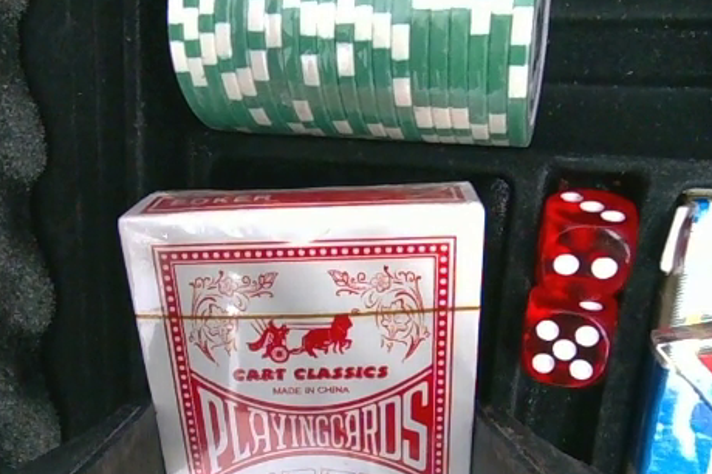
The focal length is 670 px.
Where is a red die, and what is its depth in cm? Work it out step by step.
Position in the image: (567, 326)
Opposite edges: (525, 332), (609, 346)
Apparent size = sqrt((609 - 525)**2 + (346 - 332)**2) = 85 px
True size ~ 1.6 cm
Depth = focal length * true size / apparent size = 670 * 1.6 / 85 = 12.6 cm
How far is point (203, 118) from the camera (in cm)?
13.9
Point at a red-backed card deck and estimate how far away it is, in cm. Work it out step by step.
Position in the image: (307, 288)
Opposite edges: (150, 386), (474, 386)
Apparent size = 474 - 150 = 324 px
True size ~ 6.1 cm
Depth = focal length * true size / apparent size = 670 * 6.1 / 324 = 12.6 cm
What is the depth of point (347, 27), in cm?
11.6
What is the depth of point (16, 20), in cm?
13.8
